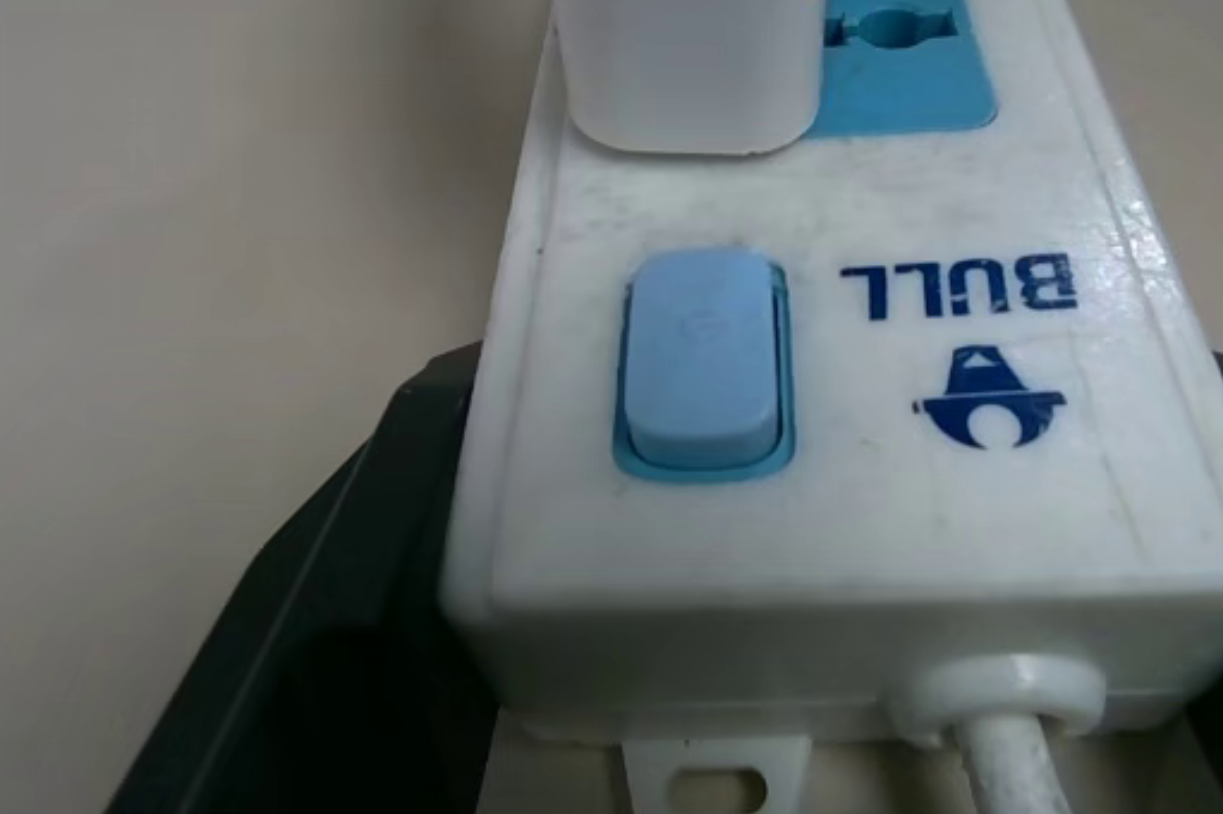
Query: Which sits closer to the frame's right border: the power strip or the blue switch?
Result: the power strip
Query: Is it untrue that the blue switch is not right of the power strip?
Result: no
